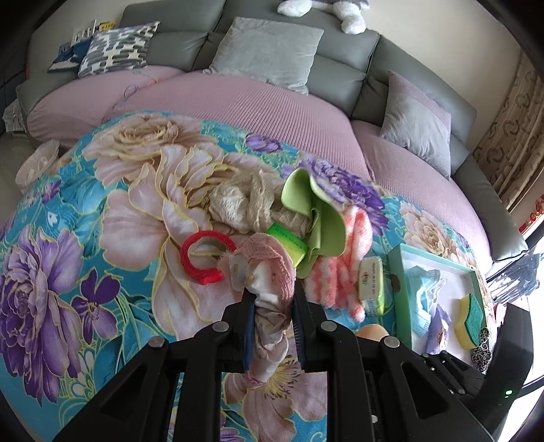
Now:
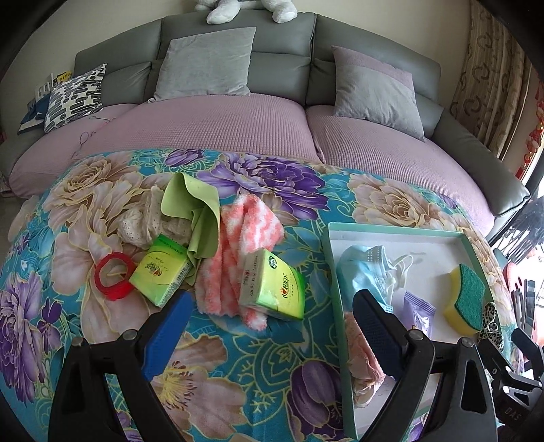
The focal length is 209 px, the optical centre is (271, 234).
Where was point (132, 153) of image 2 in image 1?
[201, 122]
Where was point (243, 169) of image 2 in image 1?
[323, 173]
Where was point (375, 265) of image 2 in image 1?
[432, 283]
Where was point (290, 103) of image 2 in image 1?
[341, 113]
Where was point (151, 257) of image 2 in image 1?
hidden
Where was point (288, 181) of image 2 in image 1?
[360, 196]
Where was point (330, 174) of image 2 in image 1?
[387, 198]
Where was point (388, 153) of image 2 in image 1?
[423, 187]
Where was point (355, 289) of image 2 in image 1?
[417, 299]
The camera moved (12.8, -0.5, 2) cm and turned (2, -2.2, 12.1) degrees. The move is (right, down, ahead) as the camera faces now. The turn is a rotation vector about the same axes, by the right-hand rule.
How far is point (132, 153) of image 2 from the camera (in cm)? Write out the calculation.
Match in image 1: (201, 122)
Lens distortion: too large to triangulate
Estimated depth ≈ 34.8 cm
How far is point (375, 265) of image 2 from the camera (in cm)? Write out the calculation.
Match in image 1: (432, 283)
Lens distortion: too large to triangulate
Estimated depth ≈ 17.6 cm
